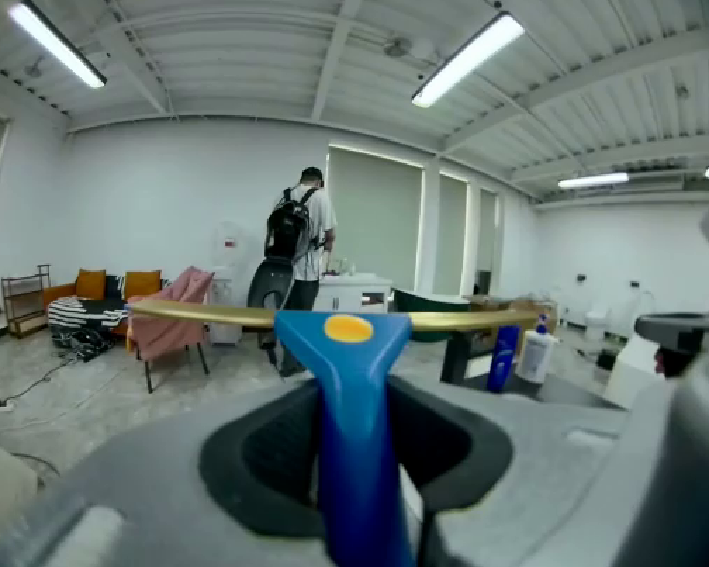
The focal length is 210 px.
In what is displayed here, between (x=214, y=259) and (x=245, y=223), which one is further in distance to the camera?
(x=245, y=223)

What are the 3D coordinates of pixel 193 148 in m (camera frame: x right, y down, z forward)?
(-1.928, -1.617, 1.883)

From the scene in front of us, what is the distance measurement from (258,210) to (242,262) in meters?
0.65

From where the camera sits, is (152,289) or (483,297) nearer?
(152,289)

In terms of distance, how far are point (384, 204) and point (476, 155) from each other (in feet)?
6.00

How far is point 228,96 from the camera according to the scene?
1.69 meters

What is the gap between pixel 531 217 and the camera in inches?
150.96

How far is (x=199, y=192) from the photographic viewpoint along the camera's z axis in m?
2.01

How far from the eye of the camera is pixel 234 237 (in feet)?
6.57

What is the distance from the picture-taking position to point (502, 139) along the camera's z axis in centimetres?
228.0

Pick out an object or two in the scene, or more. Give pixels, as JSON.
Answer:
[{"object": "long brass-coloured blade", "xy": [225, 318]}]

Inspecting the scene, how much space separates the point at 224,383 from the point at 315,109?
2.82 m

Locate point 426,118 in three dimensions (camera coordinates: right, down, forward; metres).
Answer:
(0.933, -2.063, 2.189)

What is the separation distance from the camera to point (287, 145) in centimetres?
226.9

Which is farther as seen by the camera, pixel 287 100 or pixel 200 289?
pixel 287 100

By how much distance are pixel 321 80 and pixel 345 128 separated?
2.710ft

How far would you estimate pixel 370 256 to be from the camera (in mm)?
2951

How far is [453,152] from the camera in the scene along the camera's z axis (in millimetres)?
2741
